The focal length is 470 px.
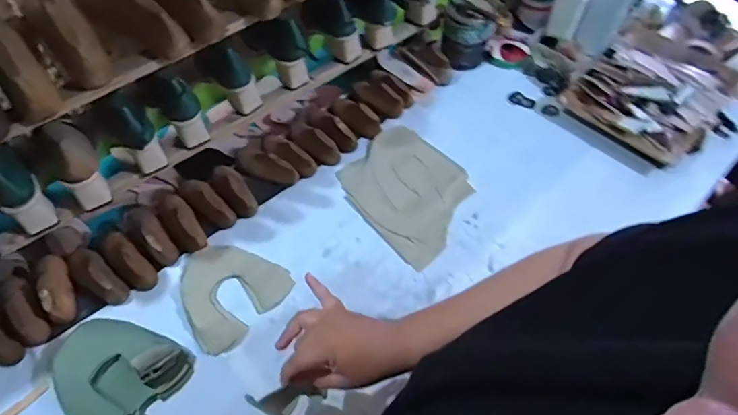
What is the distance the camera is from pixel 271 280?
817 mm

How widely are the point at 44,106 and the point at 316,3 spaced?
0.490 meters

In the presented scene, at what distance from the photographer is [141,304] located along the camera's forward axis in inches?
31.32

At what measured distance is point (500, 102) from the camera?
1053 mm

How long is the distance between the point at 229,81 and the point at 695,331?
30.16 inches

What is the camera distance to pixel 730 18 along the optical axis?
142.8 centimetres

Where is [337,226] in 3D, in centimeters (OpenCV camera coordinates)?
(-5.9, 3.5, 88.1)

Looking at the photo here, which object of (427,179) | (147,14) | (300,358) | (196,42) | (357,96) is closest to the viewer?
(300,358)

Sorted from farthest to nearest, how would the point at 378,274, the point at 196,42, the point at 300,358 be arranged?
the point at 378,274 → the point at 196,42 → the point at 300,358

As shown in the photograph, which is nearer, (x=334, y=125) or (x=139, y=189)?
(x=334, y=125)

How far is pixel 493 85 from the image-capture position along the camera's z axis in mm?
1080

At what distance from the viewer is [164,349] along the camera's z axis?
2.296 ft

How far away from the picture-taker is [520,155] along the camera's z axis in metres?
0.966

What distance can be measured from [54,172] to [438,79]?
0.773m

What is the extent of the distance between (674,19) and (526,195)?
3.008ft

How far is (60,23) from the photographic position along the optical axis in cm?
60.2

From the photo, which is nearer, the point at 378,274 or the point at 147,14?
the point at 147,14

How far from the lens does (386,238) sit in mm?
862

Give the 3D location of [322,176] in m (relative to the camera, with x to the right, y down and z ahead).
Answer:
(-0.094, -0.063, 0.948)

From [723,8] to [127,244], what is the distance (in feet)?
5.624

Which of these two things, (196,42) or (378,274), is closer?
(196,42)

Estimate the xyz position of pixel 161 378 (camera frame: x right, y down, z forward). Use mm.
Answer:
(-308, 254, 698)

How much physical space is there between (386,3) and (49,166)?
669 millimetres
